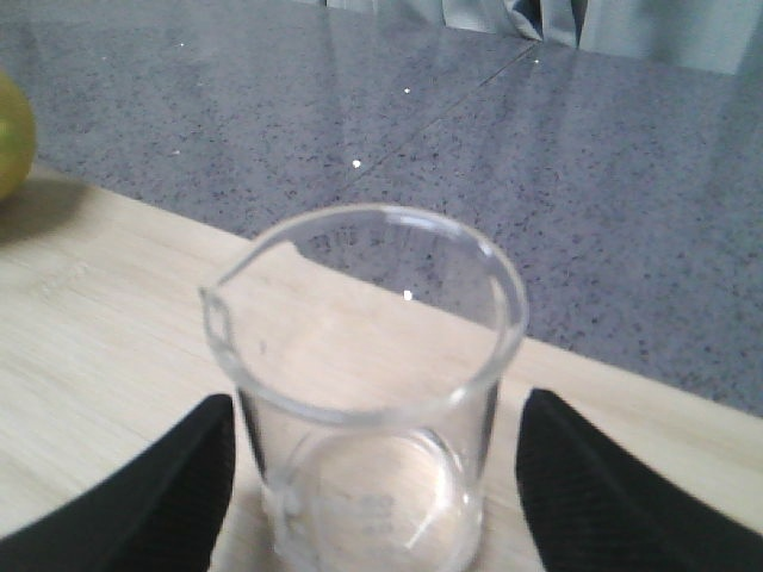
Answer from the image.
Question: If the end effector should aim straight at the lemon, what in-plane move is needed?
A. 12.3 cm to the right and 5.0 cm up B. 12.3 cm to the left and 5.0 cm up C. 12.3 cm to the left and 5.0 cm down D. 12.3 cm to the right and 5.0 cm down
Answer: B

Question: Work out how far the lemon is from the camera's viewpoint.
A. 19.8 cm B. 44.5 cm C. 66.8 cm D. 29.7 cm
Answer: A

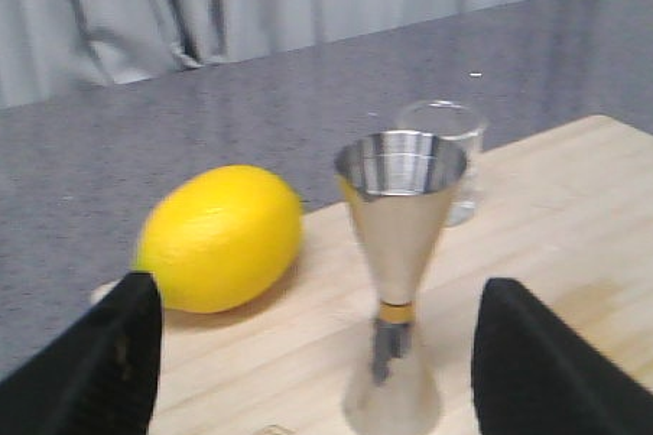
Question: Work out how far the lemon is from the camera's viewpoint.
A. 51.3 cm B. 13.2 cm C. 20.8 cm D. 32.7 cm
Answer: D

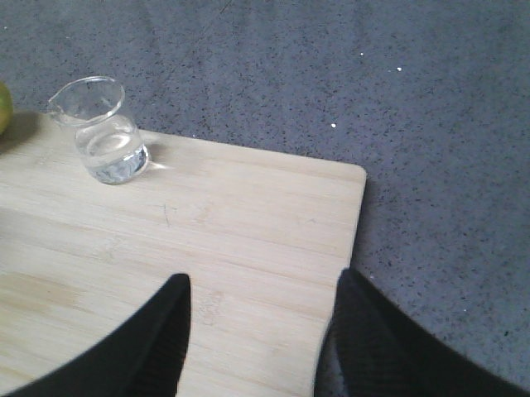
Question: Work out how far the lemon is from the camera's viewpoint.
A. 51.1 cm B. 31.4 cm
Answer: B

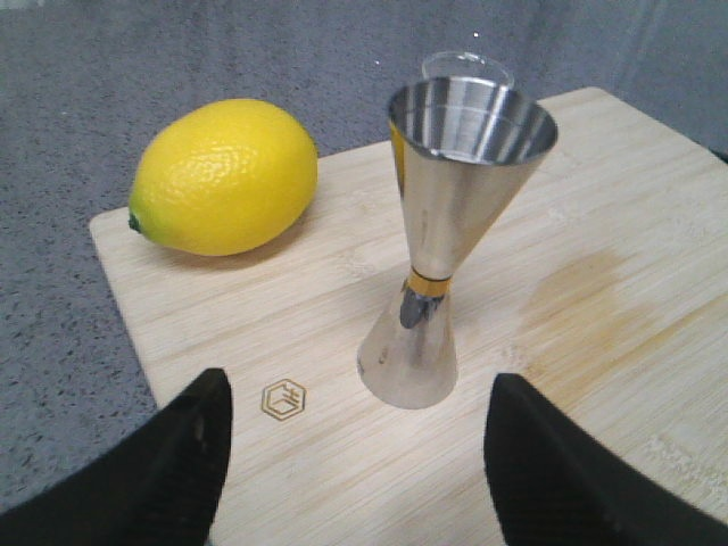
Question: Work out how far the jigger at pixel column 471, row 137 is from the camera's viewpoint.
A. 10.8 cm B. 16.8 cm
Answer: B

